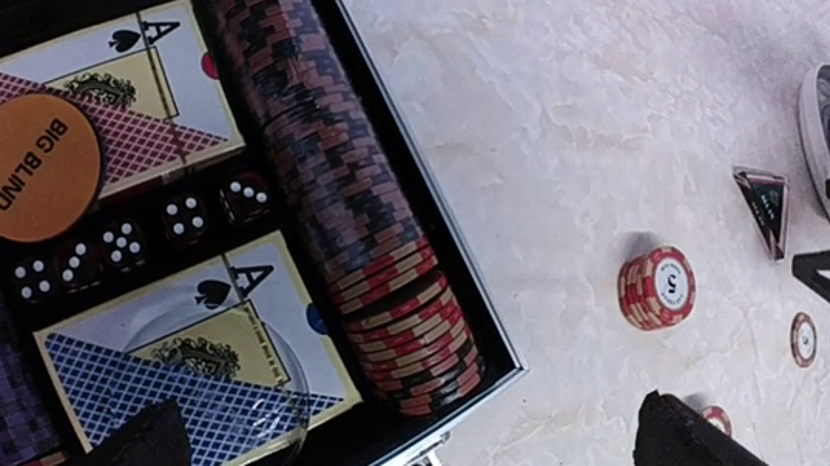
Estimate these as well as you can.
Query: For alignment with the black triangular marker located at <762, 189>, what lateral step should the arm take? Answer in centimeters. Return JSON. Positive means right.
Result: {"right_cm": 25.3}
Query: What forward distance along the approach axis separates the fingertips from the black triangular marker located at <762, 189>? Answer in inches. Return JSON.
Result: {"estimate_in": 8.8}
